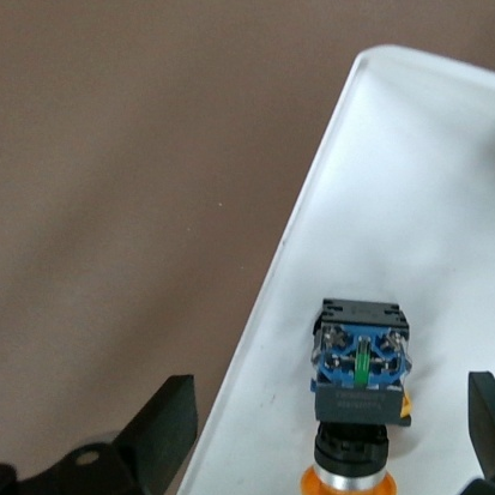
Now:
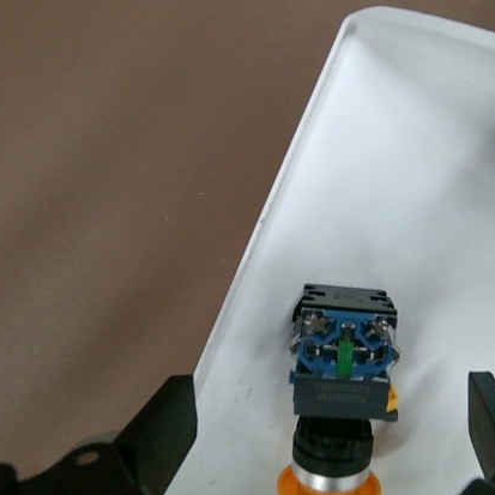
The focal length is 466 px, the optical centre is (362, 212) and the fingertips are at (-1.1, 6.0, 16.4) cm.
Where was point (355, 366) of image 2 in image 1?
[371, 375]
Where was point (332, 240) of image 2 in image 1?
[348, 258]
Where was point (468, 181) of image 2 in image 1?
[474, 201]
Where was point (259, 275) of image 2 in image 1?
[281, 290]
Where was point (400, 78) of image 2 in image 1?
[410, 107]
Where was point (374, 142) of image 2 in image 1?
[386, 167]
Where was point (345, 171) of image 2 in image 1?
[360, 195]
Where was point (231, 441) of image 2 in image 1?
[257, 444]
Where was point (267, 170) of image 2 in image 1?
[284, 181]
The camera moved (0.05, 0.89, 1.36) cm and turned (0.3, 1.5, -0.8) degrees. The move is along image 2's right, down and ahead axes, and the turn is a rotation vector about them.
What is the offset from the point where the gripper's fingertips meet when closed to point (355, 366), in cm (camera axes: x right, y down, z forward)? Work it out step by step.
Match in image 1: (371, 375)
Lens distortion: small
Without the rotation = (371, 375) rotated by (-0.3, -1.5, 0.8) degrees = (357, 378)
Disparity in y = 378 − 366 = 12 px
Pixels from centre = 378 − 212 = 166 px
Depth = (focal length × move down − pixels from centre × move ahead) / disparity = (466 × 0.89 − 166 × 1.36) / 12 = (414.74 − 225.76) / 12 = 188.98 / 12 = 15.7 cm
Right of the camera = (x − centre x) × depth / focal length = (355 − 362) × 15.7 / 466 = -0.2 cm
Down from the camera = (y − centre y) × depth / focal length = (366 − 212) × 15.7 / 466 = 5.2 cm
From the fingertips = (right, down, depth) − fingertips = (-0.2, 5.2, 15.7) − (-1.1, 6.0, 16.4) = (0.9, -0.8, -0.7) cm
Is that point where the fingertips would close? yes
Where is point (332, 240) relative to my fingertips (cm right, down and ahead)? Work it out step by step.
Match in image 1: (348, 258)
Lens distortion: small
Without the rotation = (348, 258) rotated by (-0.3, -1.5, 0.8) degrees = (335, 260)
Disparity in y = 260 − 240 = 20 px
Pixels from centre = 260 − 212 = 48 px
Depth = (focal length × move down − pixels from centre × move ahead) / disparity = (466 × 0.89 − 48 × 1.36) / 20 = (414.74 − 65.28) / 20 = 349.46 / 20 = 17.5 cm
Right of the camera = (x − centre x) × depth / focal length = (332 − 362) × 17.5 / 466 = -1.1 cm
Down from the camera = (y − centre y) × depth / focal length = (240 − 212) × 17.5 / 466 = 1.1 cm
From the fingertips = (right, down, depth) − fingertips = (-1.1, 1.1, 17.5) − (-1.1, 6.0, 16.4) = (0.0, -4.9, 1.1) cm
Is that point where the fingertips would close? no
